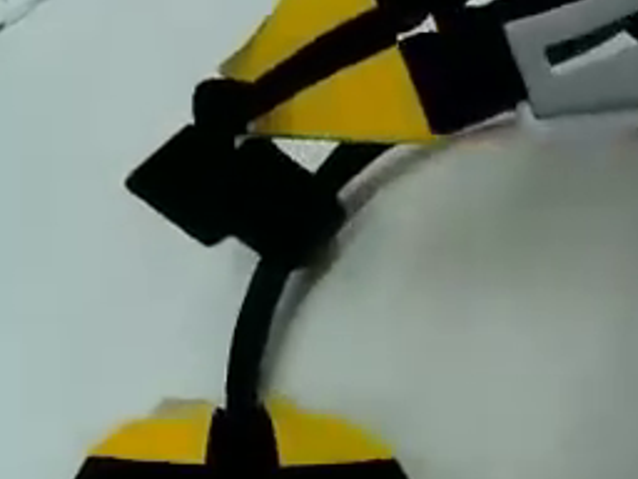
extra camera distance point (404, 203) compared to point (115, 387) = 3 cm
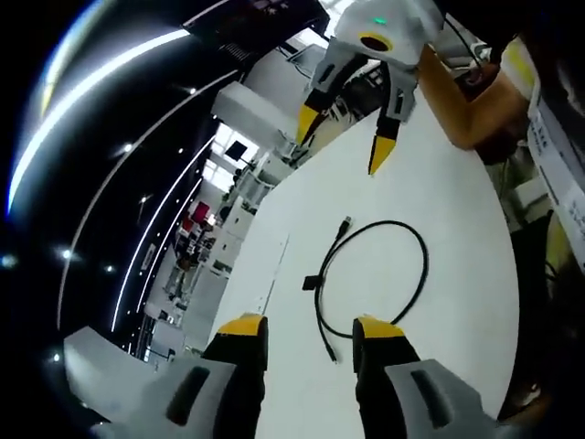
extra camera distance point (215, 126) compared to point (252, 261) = 372 cm
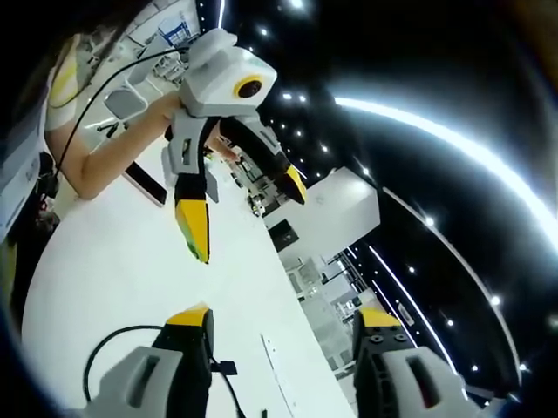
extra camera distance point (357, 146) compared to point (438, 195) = 118 cm
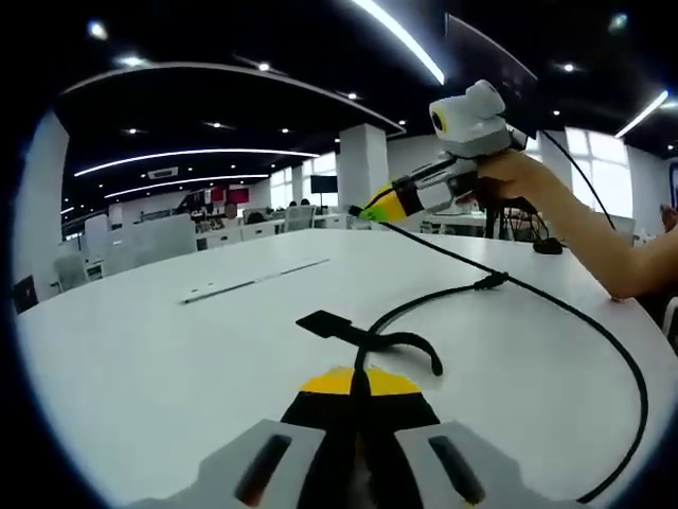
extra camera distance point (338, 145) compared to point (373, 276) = 458 cm
